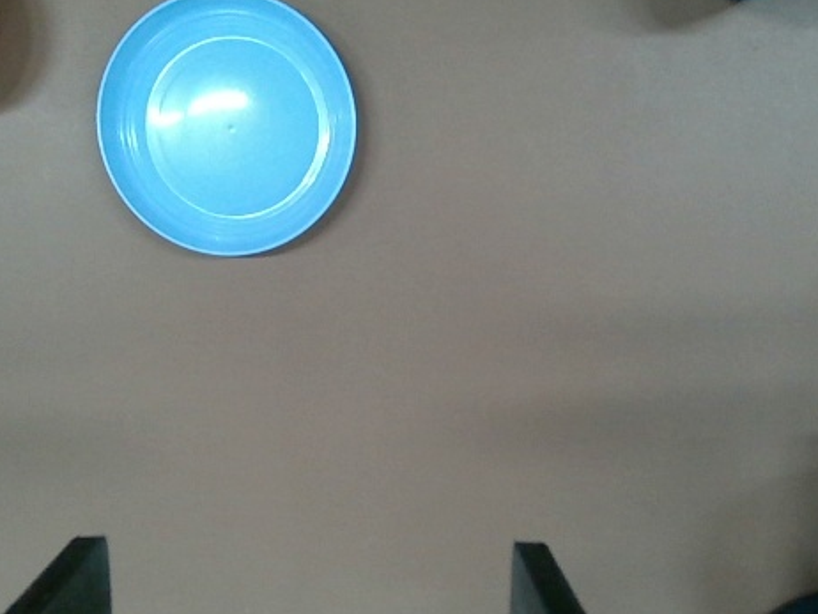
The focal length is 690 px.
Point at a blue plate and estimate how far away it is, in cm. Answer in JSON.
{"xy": [225, 98], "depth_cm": 53.6}
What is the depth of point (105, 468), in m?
0.60
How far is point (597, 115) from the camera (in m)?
0.54
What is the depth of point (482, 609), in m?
0.62
